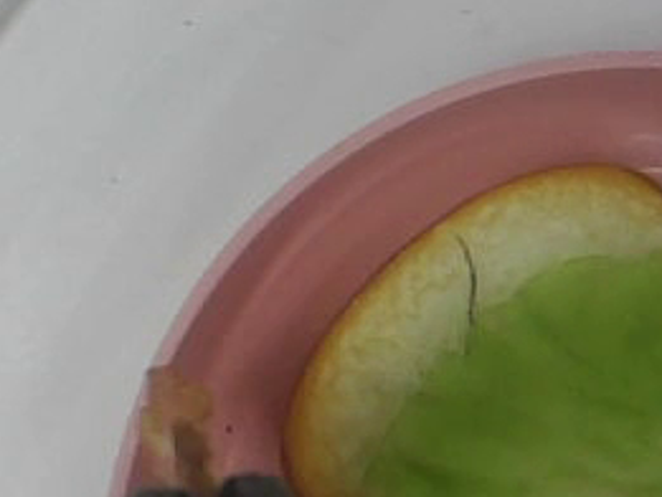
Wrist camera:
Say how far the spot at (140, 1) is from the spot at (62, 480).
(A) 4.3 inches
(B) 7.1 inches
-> A
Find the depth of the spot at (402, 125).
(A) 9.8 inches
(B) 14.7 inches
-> A
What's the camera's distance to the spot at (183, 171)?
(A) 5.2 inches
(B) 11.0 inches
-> B
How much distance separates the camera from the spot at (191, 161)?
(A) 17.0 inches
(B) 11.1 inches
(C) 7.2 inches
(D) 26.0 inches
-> B
